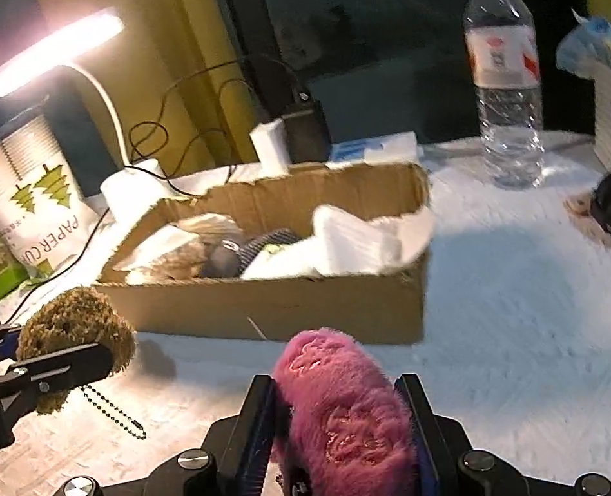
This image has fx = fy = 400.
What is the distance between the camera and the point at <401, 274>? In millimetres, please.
The distance between the lens and the point at <401, 274> is 201 mm.
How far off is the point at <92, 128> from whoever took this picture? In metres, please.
The distance from the camera to the point at <92, 128> is 0.645 m.
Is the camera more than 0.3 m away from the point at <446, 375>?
no
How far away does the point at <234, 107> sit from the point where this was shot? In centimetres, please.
The estimated depth of the point at <234, 107> from the camera is 65.3 cm.
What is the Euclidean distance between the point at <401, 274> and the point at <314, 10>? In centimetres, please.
As the crow flies, the point at <401, 274> to the point at <314, 10> is 74.0 cm.
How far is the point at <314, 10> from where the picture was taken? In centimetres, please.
The point at <314, 10> lies at roughly 73.0 cm from the camera.
